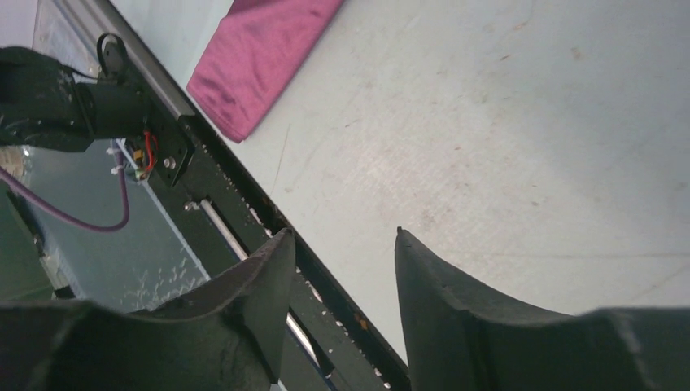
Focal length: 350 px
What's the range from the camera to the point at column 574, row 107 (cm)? About 20.2 cm.
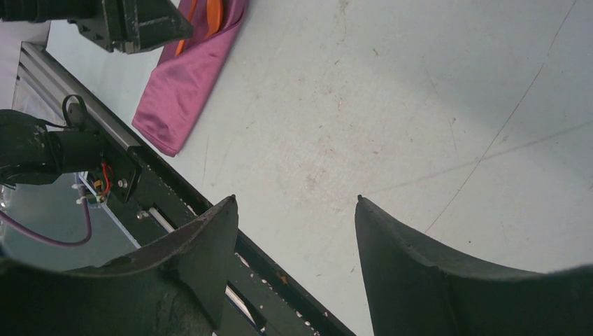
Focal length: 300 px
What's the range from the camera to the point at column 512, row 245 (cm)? About 23.4 cm.
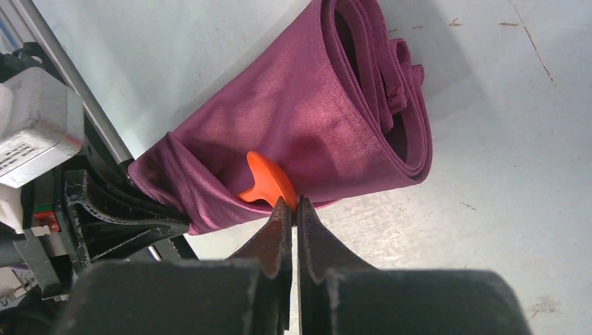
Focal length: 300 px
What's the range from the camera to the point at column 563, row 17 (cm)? About 11.0 cm.
